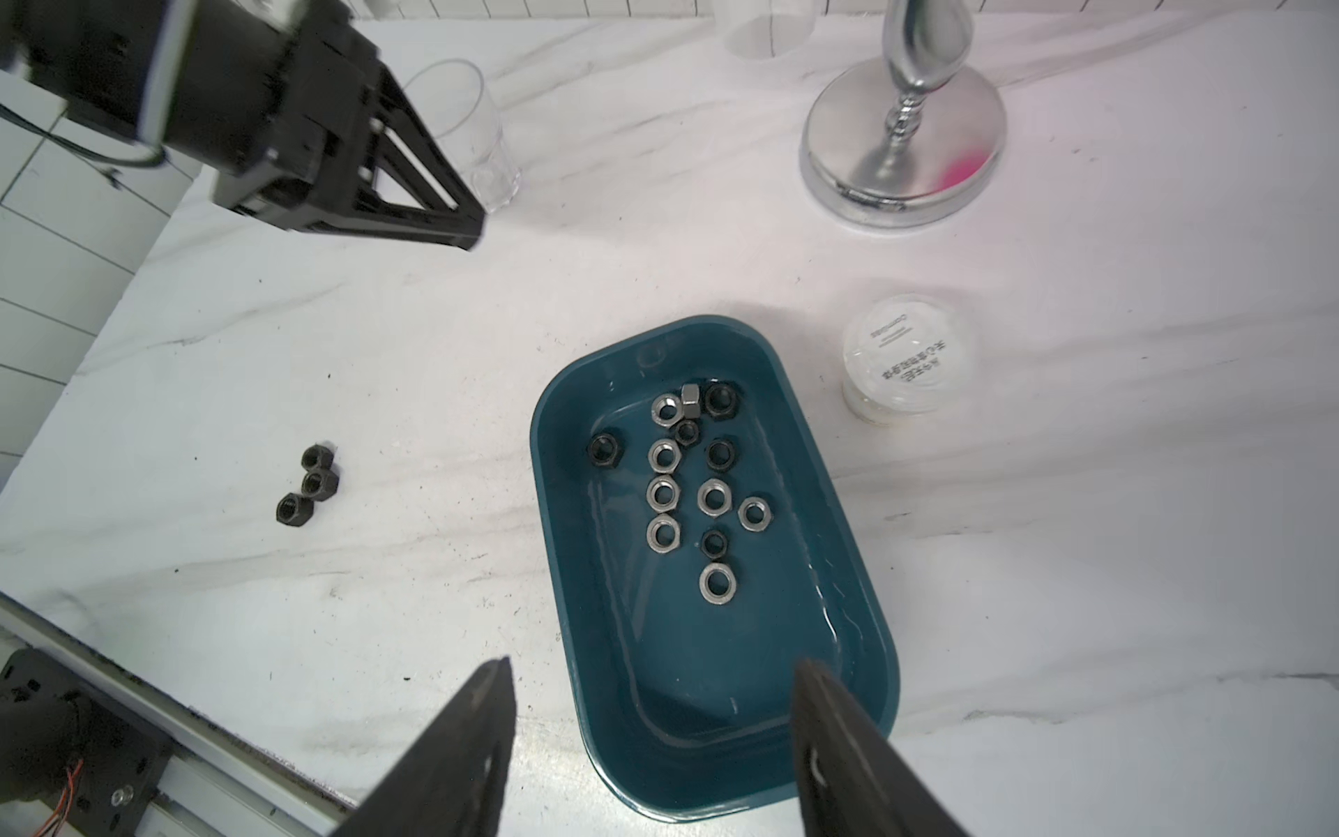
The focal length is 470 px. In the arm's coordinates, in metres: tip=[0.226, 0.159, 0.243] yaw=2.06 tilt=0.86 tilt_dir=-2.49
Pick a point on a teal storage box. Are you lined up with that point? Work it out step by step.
Teal storage box: at (724, 688)
Spot straight below the gripper: (723, 641)
Error right in the image ~ 0.001 m
Error up in the image ~ -0.024 m
Image right, in the arm's axes = (cos(yaw), sin(yaw)) = (cos(2.06), sin(2.06)) = (-0.470, 0.883)
Image up, in the arm's axes = (-sin(yaw), cos(yaw)) = (-0.883, -0.470)
Move = error right * image right + error up * image up = 0.001 * (-0.470, 0.883) + (-0.024) * (-0.883, -0.470) = (0.021, 0.012) m
Target = tip + move = (0.226, 0.159) + (0.021, 0.012) = (0.247, 0.171) m
Length of the move = sqrt(0.021**2 + 0.012**2) = 0.024 m
Lined up (within 0.02 m)? 0.024 >= 0.02, so no
